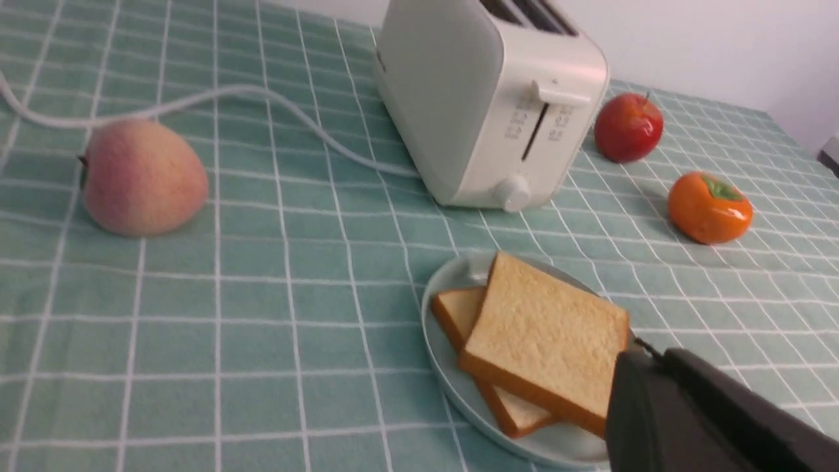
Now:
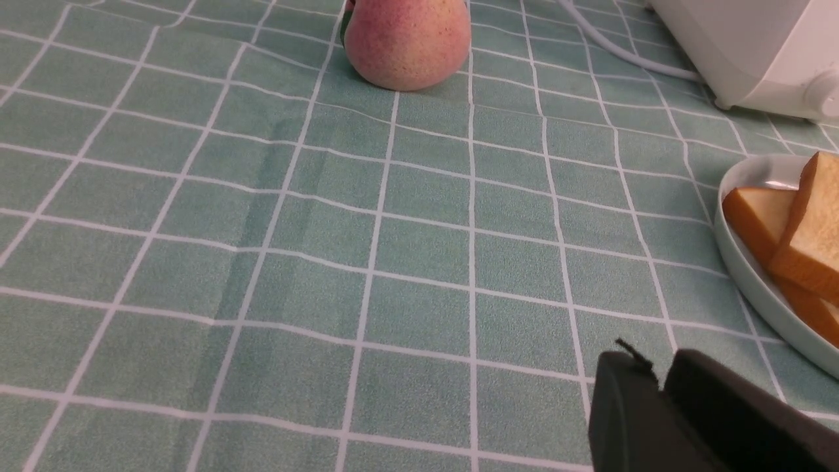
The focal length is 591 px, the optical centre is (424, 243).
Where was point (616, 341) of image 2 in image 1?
[342, 457]
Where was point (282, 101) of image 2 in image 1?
[23, 270]
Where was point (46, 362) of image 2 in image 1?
out of view
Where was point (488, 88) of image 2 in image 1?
[235, 215]
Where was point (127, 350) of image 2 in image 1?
out of view
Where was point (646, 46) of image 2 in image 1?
[380, 145]
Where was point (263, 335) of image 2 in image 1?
out of view
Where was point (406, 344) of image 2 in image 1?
out of view
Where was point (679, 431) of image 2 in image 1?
on the gripper
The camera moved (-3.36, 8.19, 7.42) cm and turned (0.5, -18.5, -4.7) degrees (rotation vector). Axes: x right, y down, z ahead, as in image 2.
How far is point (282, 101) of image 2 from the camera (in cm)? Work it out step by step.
Match in image 1: (23, 270)
Lens distortion: small
Without the rotation = (23, 270) rotated by (-0.5, 18.5, 4.7) degrees = (257, 250)
Shift in y = 250 − 101 = 149 px
Pixels from centre = 250 − 243 = 7 px
Depth = (focal length × move down − pixels from centre × move ahead) ÷ shift = (591 × 8.19 − 7 × 7.42) ÷ 149 = (4840.29 − 51.94) ÷ 149 = 4788.35 ÷ 149 = 32.1 cm
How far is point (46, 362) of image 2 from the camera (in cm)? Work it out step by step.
Match in image 1: out of view, so can't triangulate
Estimated depth ≈ 19.2 cm
